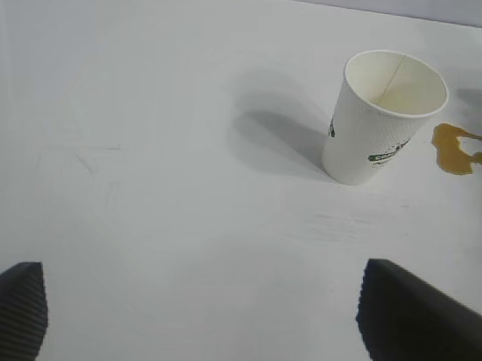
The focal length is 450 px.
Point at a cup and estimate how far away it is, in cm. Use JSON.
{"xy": [391, 92], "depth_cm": 45.0}
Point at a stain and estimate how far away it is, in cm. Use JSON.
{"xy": [453, 160], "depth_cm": 51.9}
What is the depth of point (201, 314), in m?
0.38
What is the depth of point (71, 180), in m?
0.45
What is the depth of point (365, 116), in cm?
39.0
